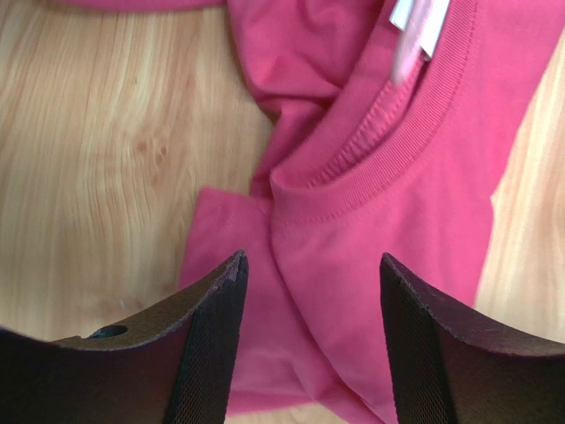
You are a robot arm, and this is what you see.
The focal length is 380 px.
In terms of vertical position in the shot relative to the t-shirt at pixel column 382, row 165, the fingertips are further down.
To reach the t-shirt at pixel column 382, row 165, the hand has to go right.
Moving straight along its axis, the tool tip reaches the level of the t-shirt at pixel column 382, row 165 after 4.8 centimetres.
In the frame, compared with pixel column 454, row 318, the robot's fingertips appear higher.
